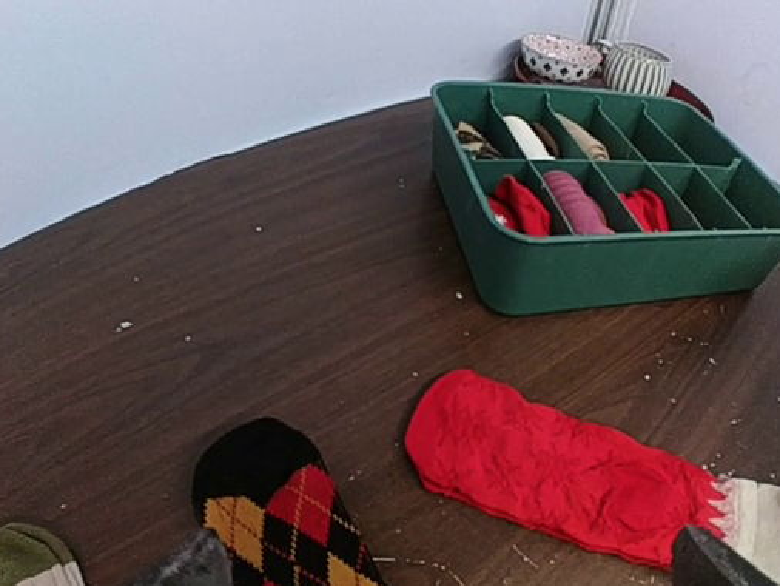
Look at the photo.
Q: If you average the pixel positions of the argyle sock near (299, 546) and the red sock near (555, 472), is the result to the left or right of the red sock near (555, 472)?
A: left
Q: Explaining to a person looking back at the camera: is the argyle sock near (299, 546) on their left or right relative to the red sock near (555, 472)?
A: right
